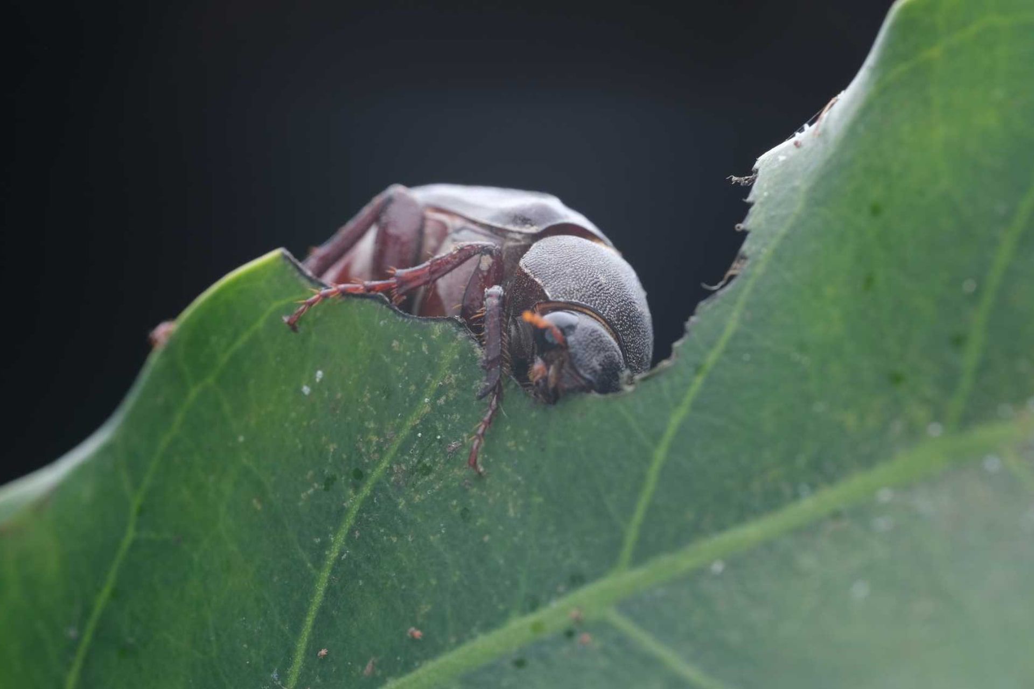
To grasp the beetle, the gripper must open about 0.4 inches.
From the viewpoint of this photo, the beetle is 1.6 inches away.
